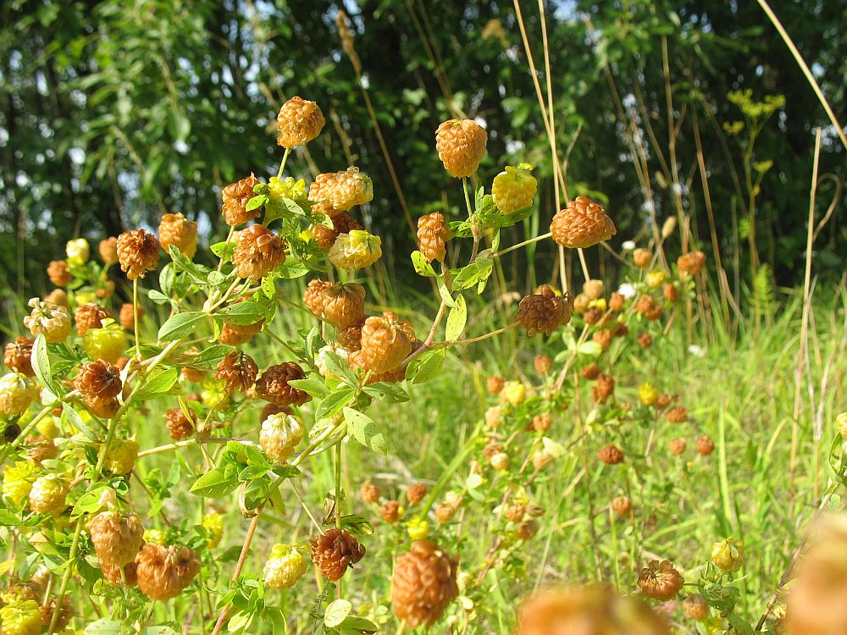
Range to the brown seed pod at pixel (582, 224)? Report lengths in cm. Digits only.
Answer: 23.7
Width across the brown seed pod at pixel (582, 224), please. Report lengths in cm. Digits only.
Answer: 1.2
